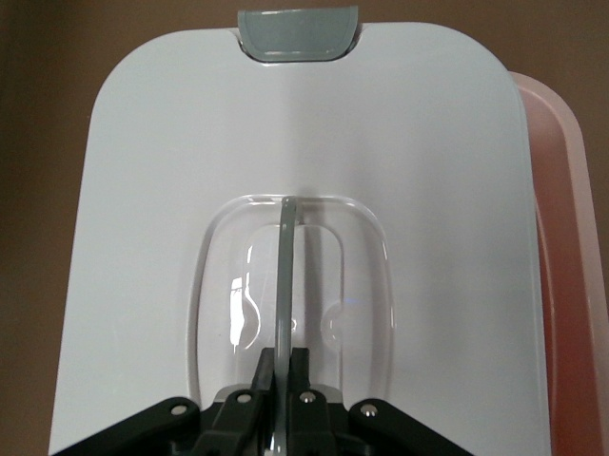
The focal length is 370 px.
the tub at (571, 286) z-depth ... 0.261 metres.
the spot at pixel (249, 386) camera range ... 0.137 metres.
depth separation the spot at pixel (206, 443) to the spot at pixel (492, 101) ... 0.106 metres.
lens-to-spot at pixel (399, 96) distance ... 0.202 metres.
the tub at (571, 286)–the spot at pixel (492, 101) distance ... 0.155 metres.
the spot at pixel (82, 323) depth value ... 0.179 metres.
camera depth of the spot at pixel (294, 357) ... 0.149 metres.
